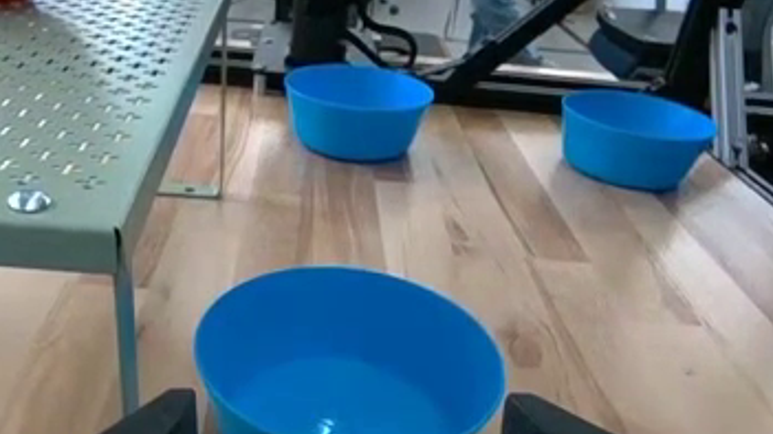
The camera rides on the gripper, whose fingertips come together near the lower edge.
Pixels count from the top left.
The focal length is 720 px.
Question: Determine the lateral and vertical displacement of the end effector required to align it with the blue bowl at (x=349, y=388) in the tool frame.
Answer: Right: 1.2 cm and down: 9.1 cm.

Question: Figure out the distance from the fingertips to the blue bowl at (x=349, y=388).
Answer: 21.8 cm.

